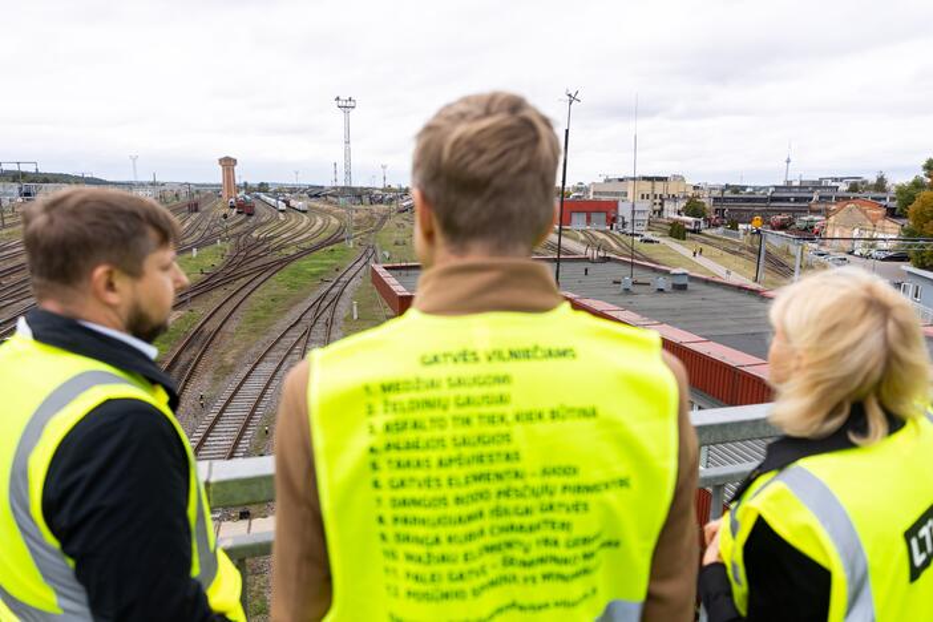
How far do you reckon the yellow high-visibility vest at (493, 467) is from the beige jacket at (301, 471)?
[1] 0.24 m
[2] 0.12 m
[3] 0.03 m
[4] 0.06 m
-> [1]
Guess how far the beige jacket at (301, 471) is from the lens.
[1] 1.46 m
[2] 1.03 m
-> [2]
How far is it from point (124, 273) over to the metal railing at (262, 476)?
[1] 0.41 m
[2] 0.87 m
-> [1]
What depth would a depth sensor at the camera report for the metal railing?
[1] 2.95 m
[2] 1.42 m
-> [2]
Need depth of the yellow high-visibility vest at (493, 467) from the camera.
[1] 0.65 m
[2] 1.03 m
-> [2]
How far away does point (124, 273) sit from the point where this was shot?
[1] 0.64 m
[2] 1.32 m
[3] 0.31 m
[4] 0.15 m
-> [2]
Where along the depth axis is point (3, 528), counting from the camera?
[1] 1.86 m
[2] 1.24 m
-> [2]
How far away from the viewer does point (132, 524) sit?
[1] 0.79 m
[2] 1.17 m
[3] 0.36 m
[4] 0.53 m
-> [2]
